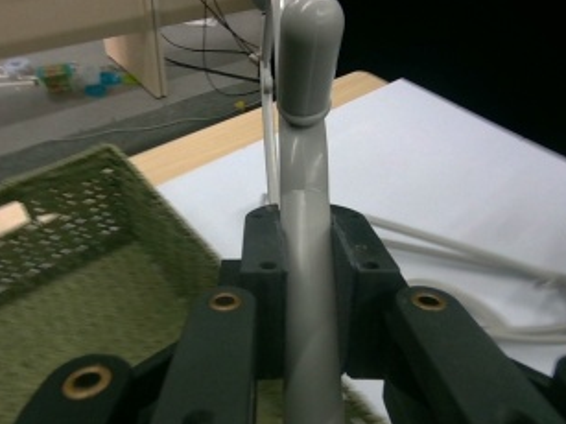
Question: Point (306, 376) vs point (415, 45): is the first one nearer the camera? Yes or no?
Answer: Yes.

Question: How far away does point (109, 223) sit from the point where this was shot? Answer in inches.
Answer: 16.5

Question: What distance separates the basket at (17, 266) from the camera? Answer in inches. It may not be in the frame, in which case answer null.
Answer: 14.6

